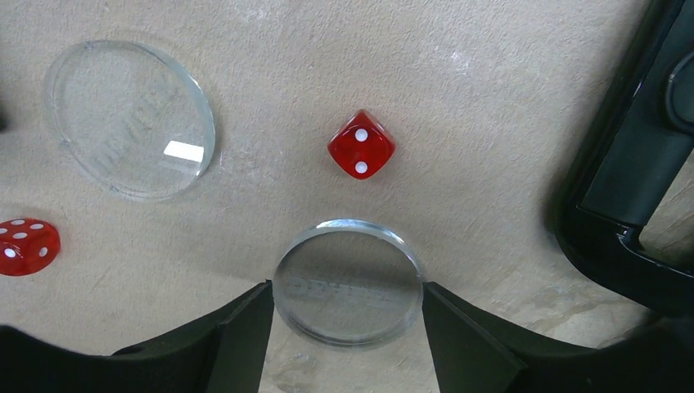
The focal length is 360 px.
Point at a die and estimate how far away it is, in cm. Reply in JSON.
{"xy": [362, 145], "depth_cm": 11.4}
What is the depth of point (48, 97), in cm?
12.9
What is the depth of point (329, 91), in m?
0.12
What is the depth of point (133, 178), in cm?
14.1
